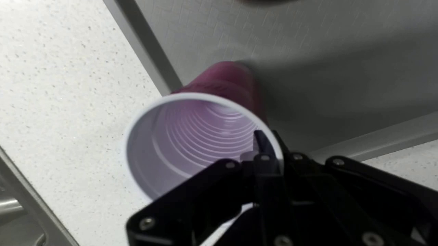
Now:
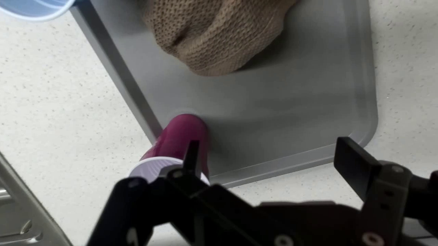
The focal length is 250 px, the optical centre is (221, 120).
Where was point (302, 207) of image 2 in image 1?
on the gripper
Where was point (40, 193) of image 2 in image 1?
[50, 197]
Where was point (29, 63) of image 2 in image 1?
[19, 20]
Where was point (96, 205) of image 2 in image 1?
[115, 212]
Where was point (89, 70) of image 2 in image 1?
[92, 23]
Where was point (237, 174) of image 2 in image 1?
hidden
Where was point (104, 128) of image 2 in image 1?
[117, 106]
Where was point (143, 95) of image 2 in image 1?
[163, 53]
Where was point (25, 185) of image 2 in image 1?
[32, 188]
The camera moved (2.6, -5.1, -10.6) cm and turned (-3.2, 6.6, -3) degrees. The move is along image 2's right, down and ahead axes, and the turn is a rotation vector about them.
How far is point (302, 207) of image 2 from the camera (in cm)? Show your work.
In image 1: it moves with the camera, so can't triangulate
Estimated depth ≈ 9.2 cm
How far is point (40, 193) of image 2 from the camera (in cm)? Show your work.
In image 1: (50, 197)
Lens distortion: small
Without the rotation = (50, 197) rotated by (3.2, -6.6, 3) degrees = (3, 178)
Disparity in x = 3 - 40 = -37 px
Pixels from centre = 3 - 221 = -218 px
Depth = (focal length · move right - pixels from centre · move ahead) / disparity = (250 · 2.6 - (-218) · (-10.6)) / (-37) = (650 - 2310.8) / (-37) = -1660.8 / (-37) = 44.9 cm
